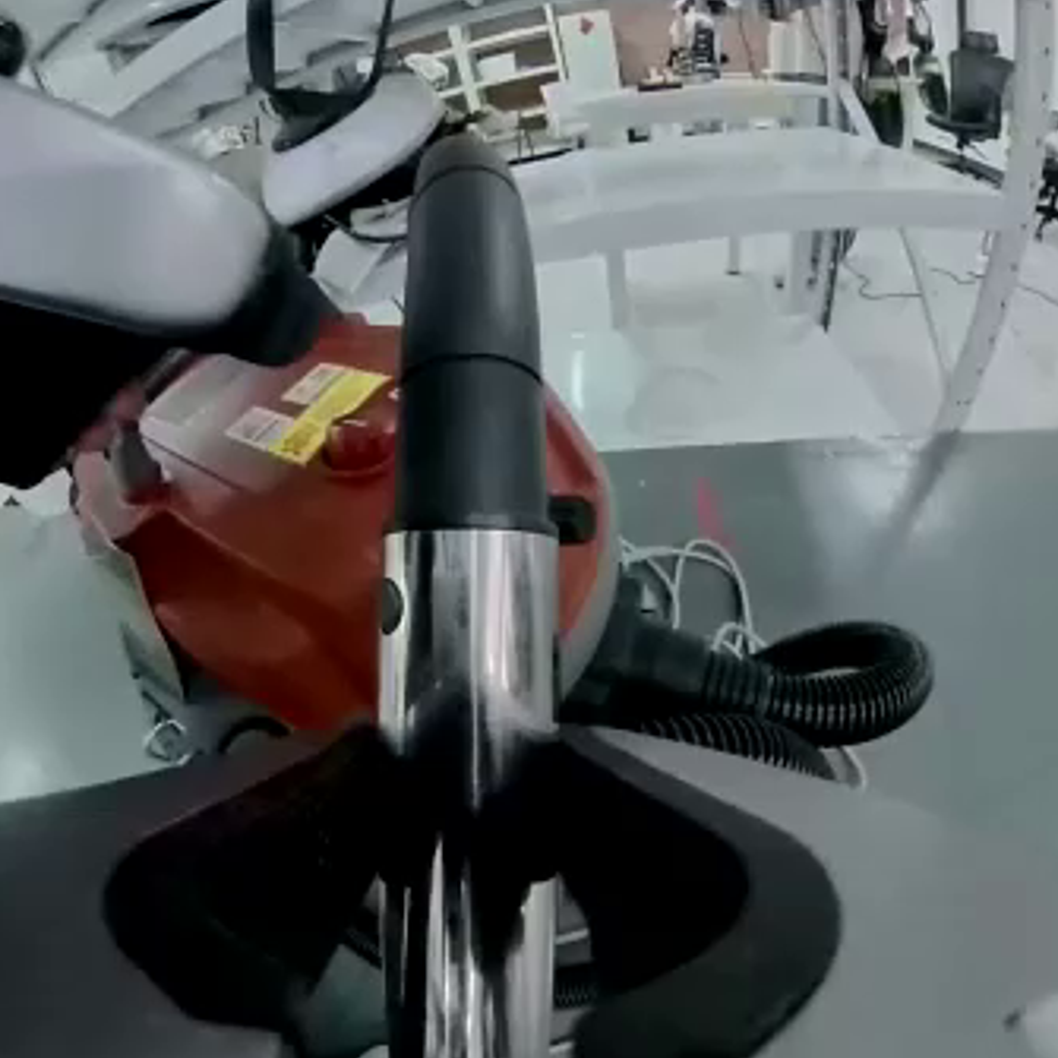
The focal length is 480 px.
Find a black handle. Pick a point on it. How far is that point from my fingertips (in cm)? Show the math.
Where the fingertips would meet: at (441, 710), depth ≈ 10.7 cm
Black handle: at (475, 446), depth ≈ 9.3 cm
Ahead = object depth - fingertip depth = 9.3 - 10.7 = -1.4 cm
Right of the fingertips ≈ 0.8 cm
Down from the fingertips ≈ -6.1 cm
Distance = √(ahead² + right² + down²) = √((-1.4)² + 0.8² + (-6.1)²) = 6.3 cm
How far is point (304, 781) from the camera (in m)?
0.070
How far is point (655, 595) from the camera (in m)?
0.559
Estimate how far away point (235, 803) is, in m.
0.058
